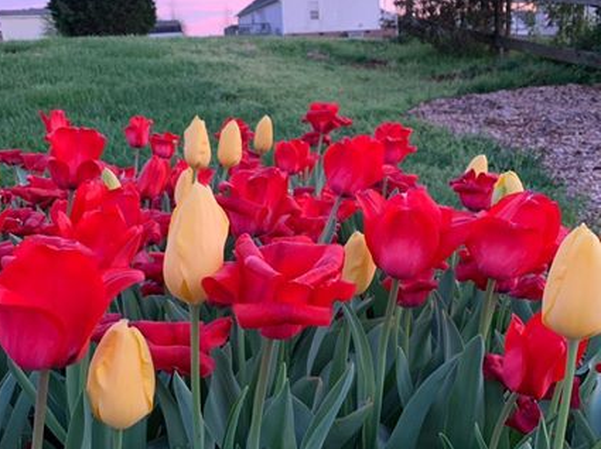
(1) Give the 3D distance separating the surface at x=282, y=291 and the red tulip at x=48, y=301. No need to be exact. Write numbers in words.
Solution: fourteen centimetres
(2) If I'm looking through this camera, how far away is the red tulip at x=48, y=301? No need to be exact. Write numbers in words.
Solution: eighty-two centimetres
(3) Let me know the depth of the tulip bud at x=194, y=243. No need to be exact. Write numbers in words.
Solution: eighty-three centimetres
